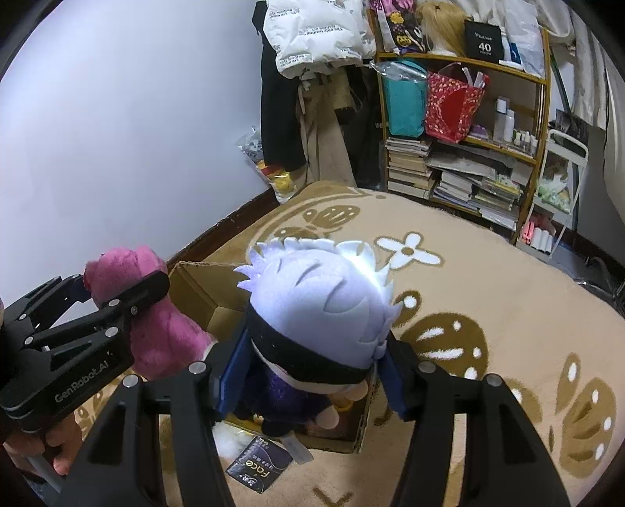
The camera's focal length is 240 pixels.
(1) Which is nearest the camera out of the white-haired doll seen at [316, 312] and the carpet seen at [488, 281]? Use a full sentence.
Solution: Weighing the white-haired doll seen at [316, 312] against the carpet seen at [488, 281] for camera distance, the nearer is the white-haired doll.
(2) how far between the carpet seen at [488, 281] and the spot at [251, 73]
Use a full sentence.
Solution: Taking depth into account, the carpet seen at [488, 281] and the spot at [251, 73] are 124 centimetres apart.
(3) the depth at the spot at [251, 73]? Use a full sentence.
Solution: From the viewpoint of this photo, the spot at [251, 73] is 89 centimetres away.
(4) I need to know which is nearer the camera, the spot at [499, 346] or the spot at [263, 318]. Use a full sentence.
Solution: In this photo, of the spot at [499, 346] and the spot at [263, 318], the one closer to the camera is the spot at [263, 318].
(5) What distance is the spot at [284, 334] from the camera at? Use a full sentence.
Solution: Relative to the camera, the spot at [284, 334] sits at a depth of 9 centimetres.
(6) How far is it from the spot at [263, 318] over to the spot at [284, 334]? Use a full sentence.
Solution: The segment joining the spot at [263, 318] and the spot at [284, 334] has a length of 1 centimetre.
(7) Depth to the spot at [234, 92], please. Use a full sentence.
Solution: The distance between the camera and the spot at [234, 92] comes out to 89 centimetres.
